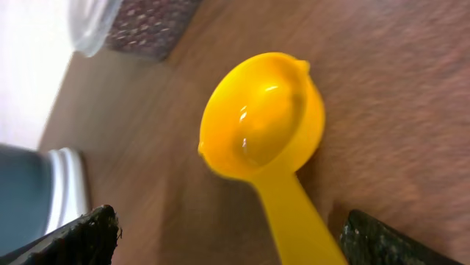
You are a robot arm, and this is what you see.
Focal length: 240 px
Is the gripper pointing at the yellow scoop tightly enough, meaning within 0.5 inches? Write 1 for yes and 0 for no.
0
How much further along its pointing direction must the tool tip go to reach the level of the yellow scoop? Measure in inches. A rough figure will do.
That'd be 2 inches.
